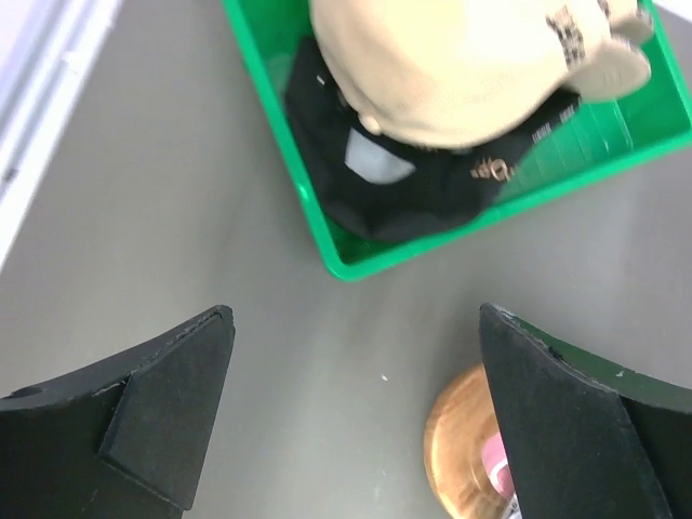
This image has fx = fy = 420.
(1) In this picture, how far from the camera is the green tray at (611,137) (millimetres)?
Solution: Roughly 432 mm
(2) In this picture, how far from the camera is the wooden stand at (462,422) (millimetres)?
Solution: Roughly 358 mm
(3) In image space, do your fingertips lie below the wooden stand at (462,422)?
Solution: No
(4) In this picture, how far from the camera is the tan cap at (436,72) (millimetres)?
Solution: Roughly 232 mm
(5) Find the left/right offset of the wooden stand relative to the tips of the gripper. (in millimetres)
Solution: Right by 93 mm
